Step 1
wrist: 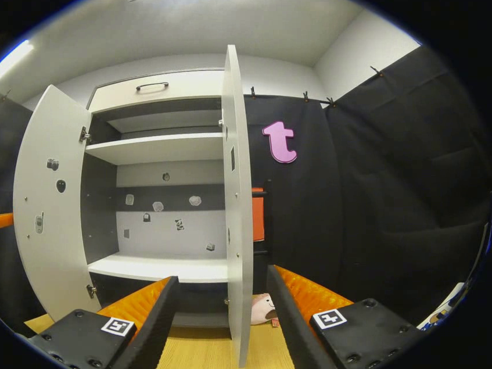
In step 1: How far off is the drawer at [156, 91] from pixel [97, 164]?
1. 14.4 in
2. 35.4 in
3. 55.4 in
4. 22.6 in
1

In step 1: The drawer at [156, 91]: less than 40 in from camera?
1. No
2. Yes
2

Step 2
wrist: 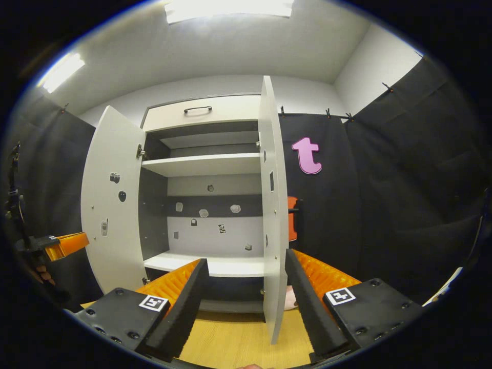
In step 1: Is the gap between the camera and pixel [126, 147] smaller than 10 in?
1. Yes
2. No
2

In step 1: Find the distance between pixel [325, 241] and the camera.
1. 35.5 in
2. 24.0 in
1

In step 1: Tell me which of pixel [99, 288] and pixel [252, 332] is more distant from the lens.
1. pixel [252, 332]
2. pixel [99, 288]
1

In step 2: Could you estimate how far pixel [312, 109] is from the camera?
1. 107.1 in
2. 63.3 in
2

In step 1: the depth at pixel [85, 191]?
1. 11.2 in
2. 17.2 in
2

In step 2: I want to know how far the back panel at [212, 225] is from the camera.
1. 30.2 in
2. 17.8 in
1

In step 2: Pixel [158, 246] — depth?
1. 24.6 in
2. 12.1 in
1

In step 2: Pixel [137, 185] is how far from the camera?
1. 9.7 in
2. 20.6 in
2

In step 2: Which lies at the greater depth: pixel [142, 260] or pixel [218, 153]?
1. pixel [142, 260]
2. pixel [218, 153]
2

